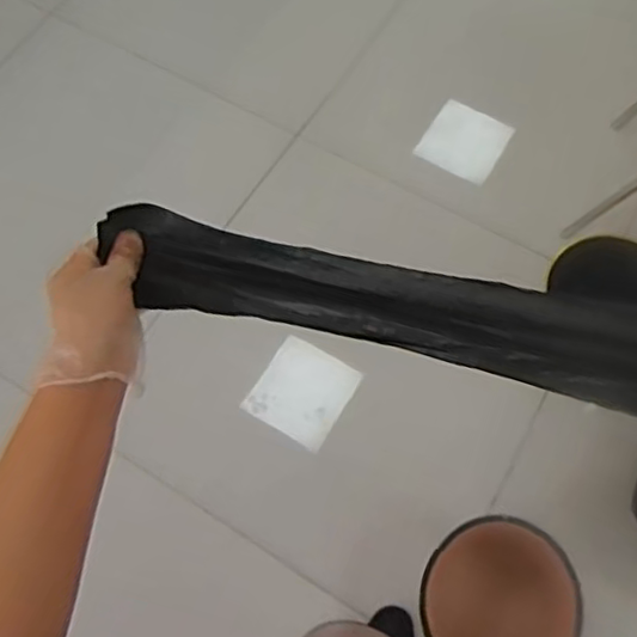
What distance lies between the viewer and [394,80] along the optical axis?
1.70m

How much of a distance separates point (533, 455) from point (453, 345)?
1.01m

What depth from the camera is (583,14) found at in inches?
64.53

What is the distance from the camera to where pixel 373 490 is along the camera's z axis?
1.45 meters

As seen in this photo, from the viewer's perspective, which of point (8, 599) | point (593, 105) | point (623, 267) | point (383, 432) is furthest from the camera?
point (593, 105)

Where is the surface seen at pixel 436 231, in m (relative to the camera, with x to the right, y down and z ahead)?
(0.250, -0.182, 1.453)

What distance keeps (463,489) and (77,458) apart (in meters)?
1.00

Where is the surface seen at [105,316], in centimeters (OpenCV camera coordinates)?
(-13.9, -0.5, 52.2)

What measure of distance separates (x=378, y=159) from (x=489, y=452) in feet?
2.35

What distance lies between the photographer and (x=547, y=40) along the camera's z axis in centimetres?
166.6

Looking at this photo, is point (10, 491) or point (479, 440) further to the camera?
point (479, 440)

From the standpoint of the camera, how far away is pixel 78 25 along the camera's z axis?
1.96 meters

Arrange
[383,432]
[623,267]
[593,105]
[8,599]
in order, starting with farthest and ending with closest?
[593,105] > [383,432] > [623,267] > [8,599]

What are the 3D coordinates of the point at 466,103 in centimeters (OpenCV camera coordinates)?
(37.0, -52.9, 169.3)

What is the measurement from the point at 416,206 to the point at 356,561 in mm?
702

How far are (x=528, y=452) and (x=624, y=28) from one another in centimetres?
105.0

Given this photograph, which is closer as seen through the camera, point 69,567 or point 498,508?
point 69,567

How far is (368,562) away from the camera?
1403 mm

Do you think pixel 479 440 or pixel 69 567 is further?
pixel 479 440

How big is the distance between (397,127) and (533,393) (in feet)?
2.37

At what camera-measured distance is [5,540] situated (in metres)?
0.47

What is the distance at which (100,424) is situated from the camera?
20.19 inches

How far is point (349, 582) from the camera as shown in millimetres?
1391
